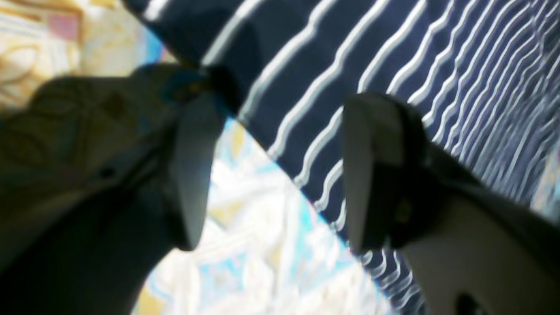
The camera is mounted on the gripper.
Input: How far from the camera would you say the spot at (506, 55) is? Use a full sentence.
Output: As far as I can tell, the spot at (506, 55) is 36.5 centimeters from the camera.
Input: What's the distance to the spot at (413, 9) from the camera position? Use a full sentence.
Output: The spot at (413, 9) lies at roughly 22.7 centimeters from the camera.
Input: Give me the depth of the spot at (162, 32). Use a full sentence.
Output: From the viewpoint of this photo, the spot at (162, 32) is 12.5 centimeters away.
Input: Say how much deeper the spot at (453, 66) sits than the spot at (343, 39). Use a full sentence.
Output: The spot at (453, 66) sits deeper in the scene than the spot at (343, 39), by 9.8 centimeters.
